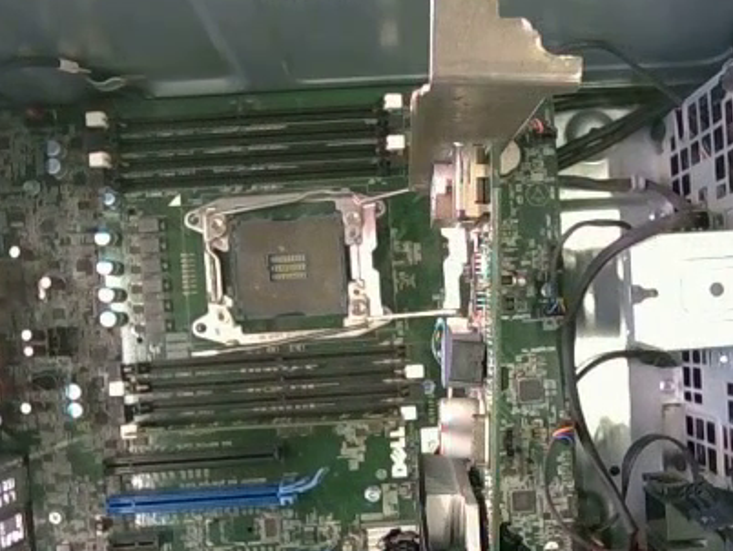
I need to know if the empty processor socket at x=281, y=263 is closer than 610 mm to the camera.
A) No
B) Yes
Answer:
B
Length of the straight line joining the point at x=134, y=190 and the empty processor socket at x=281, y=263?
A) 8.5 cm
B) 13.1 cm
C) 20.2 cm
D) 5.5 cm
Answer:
A
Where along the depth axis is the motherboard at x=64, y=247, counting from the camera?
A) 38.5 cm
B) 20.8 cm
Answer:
A
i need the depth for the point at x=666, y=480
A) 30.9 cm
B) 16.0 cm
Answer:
A
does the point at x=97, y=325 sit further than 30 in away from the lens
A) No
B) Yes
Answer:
A
